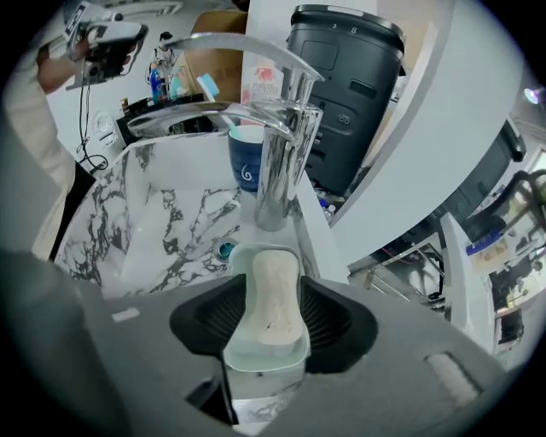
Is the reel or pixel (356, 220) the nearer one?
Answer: not in the image
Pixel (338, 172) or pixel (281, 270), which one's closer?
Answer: pixel (281, 270)
